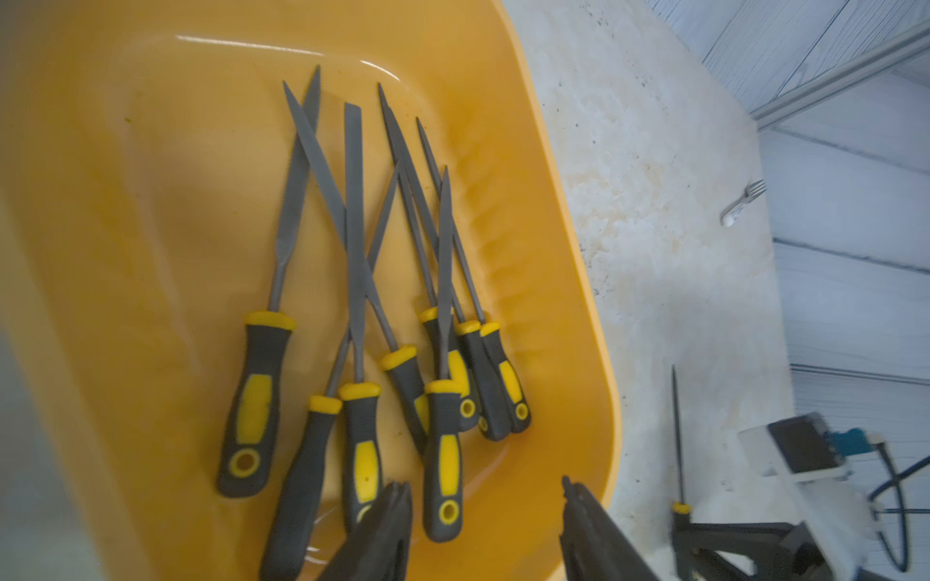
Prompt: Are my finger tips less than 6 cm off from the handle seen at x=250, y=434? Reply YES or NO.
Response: NO

